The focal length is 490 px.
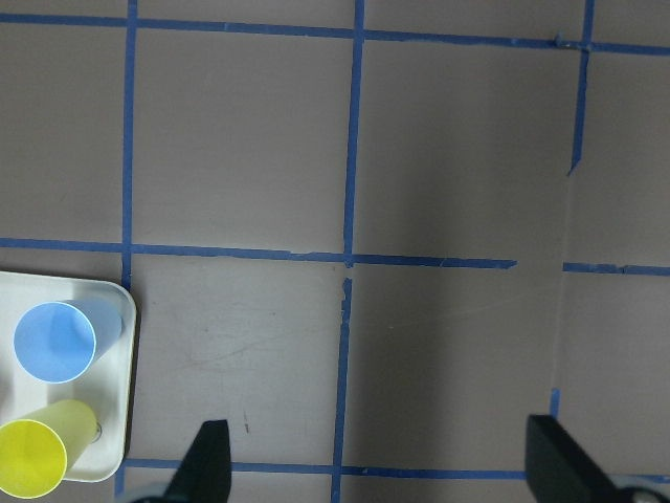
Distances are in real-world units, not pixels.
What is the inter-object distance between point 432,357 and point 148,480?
0.346 meters

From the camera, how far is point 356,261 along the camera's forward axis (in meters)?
0.532

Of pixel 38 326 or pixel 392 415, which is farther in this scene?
pixel 392 415

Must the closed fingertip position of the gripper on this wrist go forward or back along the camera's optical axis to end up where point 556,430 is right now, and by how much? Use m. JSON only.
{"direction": "back", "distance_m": 0.028}

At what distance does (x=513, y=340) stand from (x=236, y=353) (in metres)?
0.308

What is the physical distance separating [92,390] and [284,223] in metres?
0.278

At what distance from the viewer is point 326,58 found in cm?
51.8

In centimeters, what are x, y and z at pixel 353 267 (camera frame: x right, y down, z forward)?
(1.7, 1.6, 53.2)

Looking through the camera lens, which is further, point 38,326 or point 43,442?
point 43,442

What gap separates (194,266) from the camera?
20.80 inches

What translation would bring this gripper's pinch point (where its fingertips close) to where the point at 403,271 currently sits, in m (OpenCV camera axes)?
(0.060, -0.037, 0.374)

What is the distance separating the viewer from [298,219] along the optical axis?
1.732ft

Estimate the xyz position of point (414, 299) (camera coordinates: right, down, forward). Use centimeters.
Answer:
(8.4, 5.1, 53.6)

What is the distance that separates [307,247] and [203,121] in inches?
6.88

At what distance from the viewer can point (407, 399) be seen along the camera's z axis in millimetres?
543

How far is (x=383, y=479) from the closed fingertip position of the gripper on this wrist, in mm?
437

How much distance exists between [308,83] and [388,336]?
0.289 meters

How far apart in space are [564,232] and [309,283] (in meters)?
0.287

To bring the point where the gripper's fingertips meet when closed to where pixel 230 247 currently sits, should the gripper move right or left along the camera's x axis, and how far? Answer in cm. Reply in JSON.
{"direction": "left", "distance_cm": 12.9}

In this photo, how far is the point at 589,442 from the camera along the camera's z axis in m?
0.551

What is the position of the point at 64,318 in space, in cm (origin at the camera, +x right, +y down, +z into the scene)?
(-28.3, 6.7, 50.2)

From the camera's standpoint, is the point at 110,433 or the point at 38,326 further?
the point at 110,433

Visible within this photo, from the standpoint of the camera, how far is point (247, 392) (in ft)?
1.766

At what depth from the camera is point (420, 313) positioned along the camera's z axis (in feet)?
1.762

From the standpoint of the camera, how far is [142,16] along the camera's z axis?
1.677 feet
